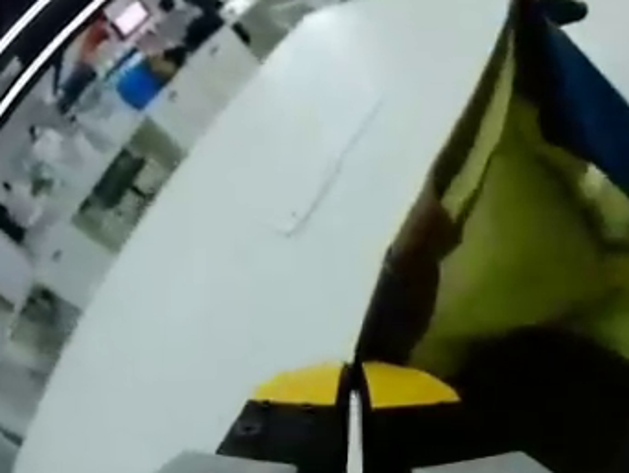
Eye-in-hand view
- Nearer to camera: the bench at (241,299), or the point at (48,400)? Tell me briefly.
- The bench at (241,299) is closer to the camera.
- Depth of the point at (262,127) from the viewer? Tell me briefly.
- Looks like 81.3 cm.
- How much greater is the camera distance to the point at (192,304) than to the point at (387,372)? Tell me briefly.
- Roughly 49.1 cm farther from the camera.
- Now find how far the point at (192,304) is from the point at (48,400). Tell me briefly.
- 65.0 cm or so.
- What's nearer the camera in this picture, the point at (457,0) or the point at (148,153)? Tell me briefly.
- The point at (457,0) is the nearer one.
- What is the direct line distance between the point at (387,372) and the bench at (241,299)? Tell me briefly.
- It's about 44.0 cm.
